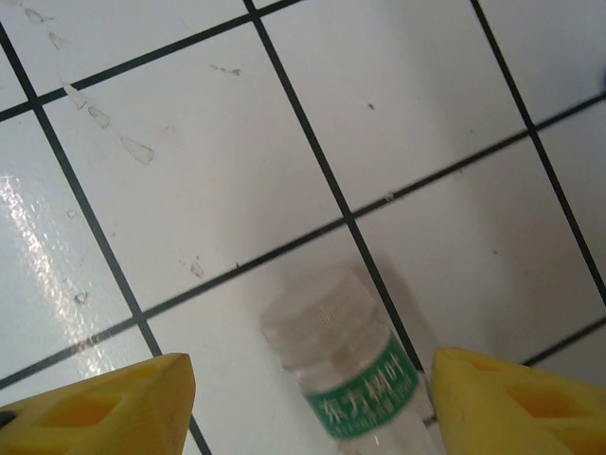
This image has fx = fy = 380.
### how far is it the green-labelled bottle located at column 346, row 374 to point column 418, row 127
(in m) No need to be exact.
0.11 m

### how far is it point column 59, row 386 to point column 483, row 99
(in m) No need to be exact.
0.23 m

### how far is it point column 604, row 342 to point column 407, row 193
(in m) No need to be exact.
0.12 m

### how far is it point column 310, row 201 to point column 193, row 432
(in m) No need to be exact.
0.11 m

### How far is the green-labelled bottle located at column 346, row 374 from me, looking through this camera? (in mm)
120 mm

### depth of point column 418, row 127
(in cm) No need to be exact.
17 cm

